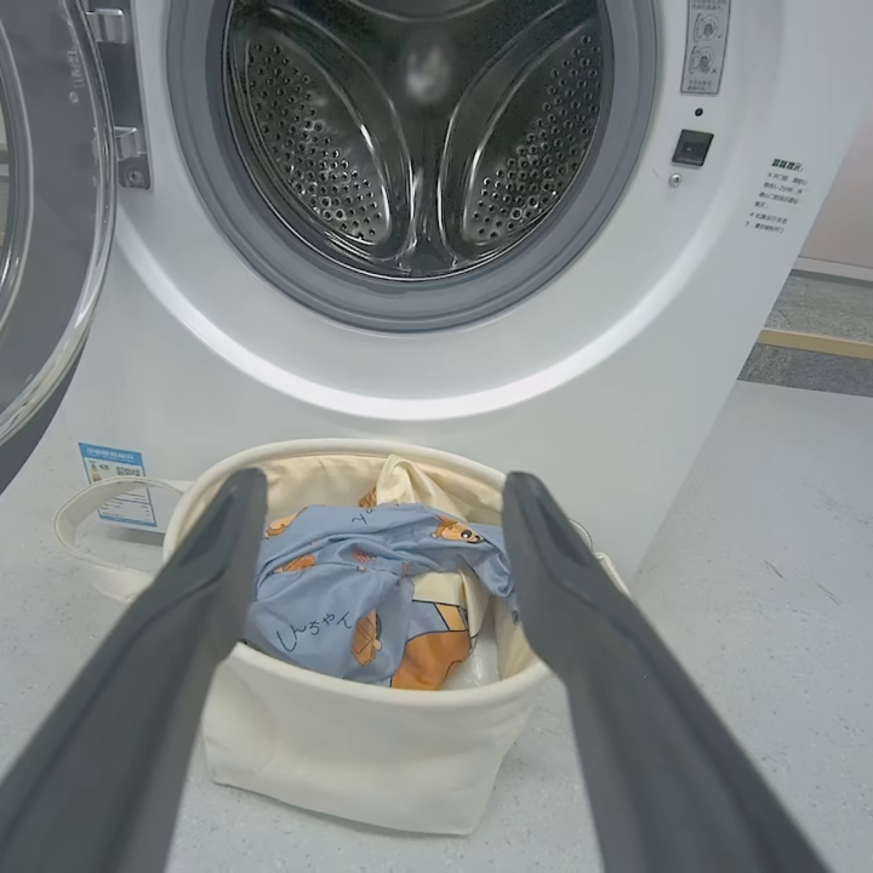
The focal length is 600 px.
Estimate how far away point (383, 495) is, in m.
0.54
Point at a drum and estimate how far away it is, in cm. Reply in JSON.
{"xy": [418, 135], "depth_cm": 77.4}
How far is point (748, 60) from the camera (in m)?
0.37
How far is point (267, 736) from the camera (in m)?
0.43
